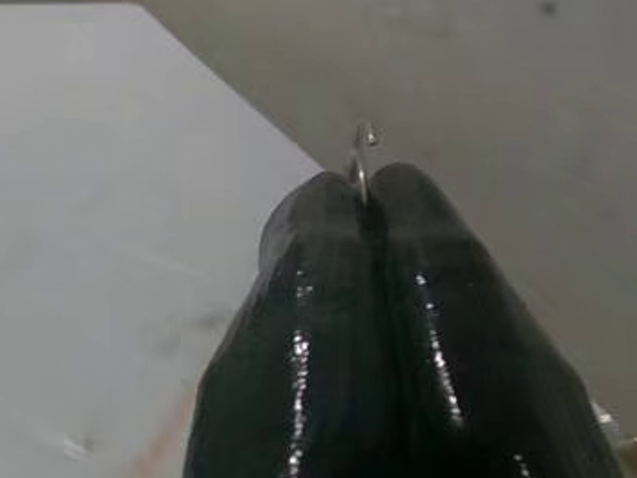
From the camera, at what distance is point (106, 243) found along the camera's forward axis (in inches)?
14.14

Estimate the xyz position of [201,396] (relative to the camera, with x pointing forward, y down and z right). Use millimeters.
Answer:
(65, 13, -10)

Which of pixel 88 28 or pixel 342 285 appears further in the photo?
pixel 88 28

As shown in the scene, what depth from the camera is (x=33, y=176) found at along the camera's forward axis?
0.424 meters

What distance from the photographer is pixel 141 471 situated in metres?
0.234

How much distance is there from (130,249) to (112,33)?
0.500 meters

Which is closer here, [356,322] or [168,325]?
[356,322]

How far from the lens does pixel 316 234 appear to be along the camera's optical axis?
0.074m

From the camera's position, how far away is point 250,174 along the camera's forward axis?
0.452 m

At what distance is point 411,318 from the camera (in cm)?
6.7

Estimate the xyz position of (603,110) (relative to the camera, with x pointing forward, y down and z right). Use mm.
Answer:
(402, -70, 154)

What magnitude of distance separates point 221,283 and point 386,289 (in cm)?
26.6

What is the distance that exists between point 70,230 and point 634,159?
29.1 centimetres

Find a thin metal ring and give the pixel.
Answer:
[356, 157]

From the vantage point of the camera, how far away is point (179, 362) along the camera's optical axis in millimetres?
281

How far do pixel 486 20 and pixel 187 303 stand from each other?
28.3cm

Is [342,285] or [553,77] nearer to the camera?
[342,285]

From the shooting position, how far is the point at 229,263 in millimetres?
348
